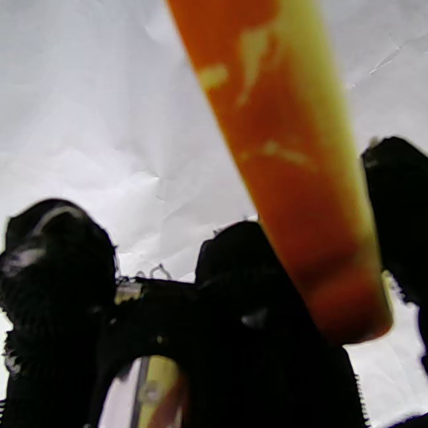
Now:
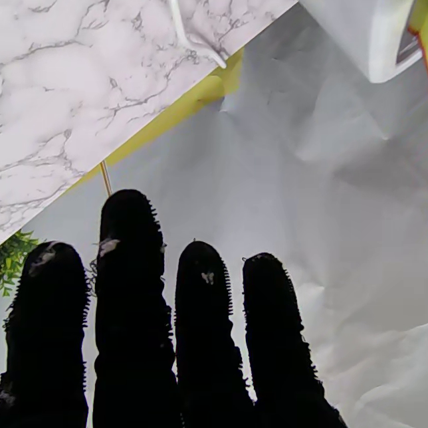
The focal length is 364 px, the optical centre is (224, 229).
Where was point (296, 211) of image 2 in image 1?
[138, 94]
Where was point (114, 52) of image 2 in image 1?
out of view
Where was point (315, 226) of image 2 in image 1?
[156, 114]
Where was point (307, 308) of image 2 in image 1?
[138, 196]
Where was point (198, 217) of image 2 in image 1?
[17, 78]
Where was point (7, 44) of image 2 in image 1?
out of view
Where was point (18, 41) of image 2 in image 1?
out of view
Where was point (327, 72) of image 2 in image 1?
out of view
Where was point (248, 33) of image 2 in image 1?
out of view
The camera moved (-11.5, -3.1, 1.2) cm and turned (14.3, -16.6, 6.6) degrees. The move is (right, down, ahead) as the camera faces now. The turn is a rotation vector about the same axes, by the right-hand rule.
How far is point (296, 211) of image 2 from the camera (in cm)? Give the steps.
In image 1: (138, 94)
Lens distortion: small
Corrected for the turn = (138, 94) rotated by (-14.3, 16.6, -6.6) degrees = (238, 197)
Shift in x = 238 - 296 = -58 px
Pixels from centre = 238 - 224 = 14 px
Depth = (focal length * move right - pixels from centre * move ahead) / shift = (364 * (-11.5) - 14 * 1.2) / (-58) = (-4186 - 16.8) / (-58) = -4202.8 / (-58) = 72.5 cm
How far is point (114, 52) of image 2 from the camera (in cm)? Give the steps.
In image 1: out of view, so can't triangulate
Depth by eye ≈ 30.2 cm
